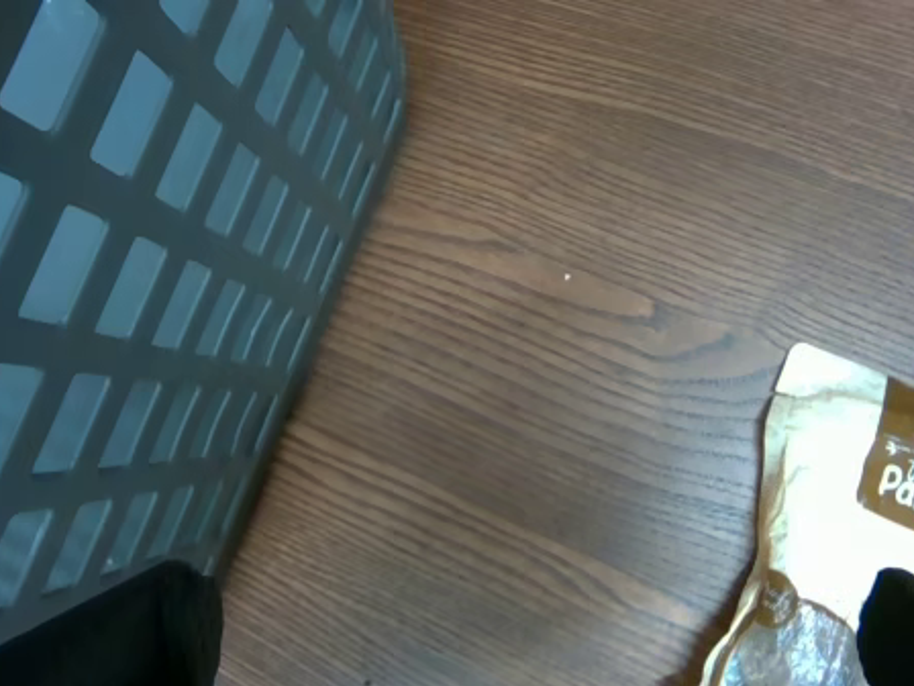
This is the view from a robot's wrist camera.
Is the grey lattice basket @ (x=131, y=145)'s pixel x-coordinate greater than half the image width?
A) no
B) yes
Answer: A
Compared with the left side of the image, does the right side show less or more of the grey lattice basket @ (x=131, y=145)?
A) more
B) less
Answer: B
